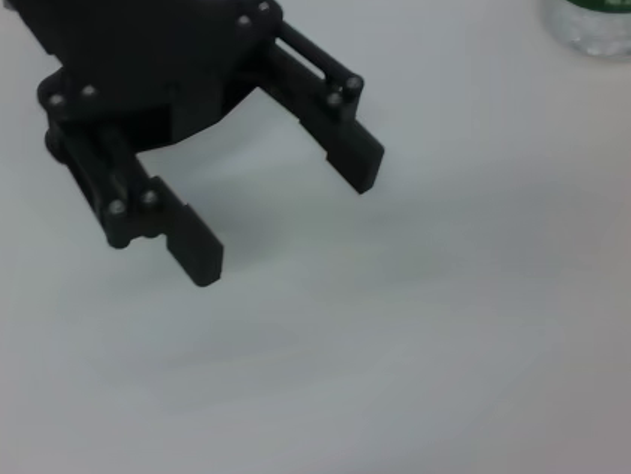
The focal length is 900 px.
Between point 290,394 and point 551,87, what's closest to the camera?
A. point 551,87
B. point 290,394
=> B. point 290,394
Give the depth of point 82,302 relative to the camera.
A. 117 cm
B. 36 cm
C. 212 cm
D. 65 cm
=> B. 36 cm
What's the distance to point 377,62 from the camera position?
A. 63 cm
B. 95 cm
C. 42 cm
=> C. 42 cm
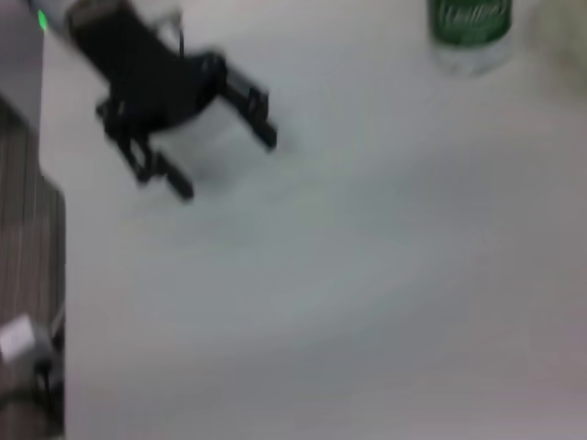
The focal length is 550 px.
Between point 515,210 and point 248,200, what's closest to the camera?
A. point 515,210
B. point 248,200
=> A. point 515,210
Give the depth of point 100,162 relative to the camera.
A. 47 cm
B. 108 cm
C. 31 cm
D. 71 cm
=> A. 47 cm
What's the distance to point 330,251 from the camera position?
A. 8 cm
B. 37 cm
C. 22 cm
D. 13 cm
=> B. 37 cm
